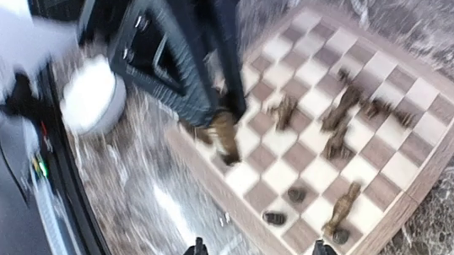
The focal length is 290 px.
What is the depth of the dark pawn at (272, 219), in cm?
30.3
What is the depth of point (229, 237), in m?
0.314
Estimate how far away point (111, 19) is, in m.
0.151
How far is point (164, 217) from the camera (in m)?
0.347
